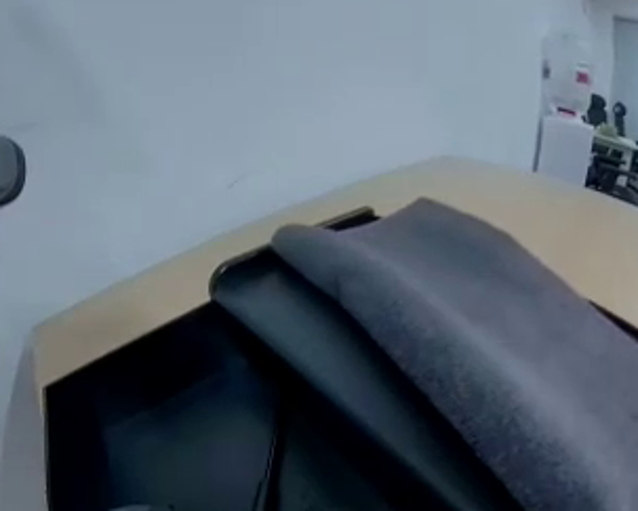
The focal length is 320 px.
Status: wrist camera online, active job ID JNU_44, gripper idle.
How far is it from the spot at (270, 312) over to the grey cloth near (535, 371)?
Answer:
Approximately 12cm.
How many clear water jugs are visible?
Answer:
One
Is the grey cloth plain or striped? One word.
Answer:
Plain
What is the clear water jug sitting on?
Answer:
A white dispenser
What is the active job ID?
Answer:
JNU_44
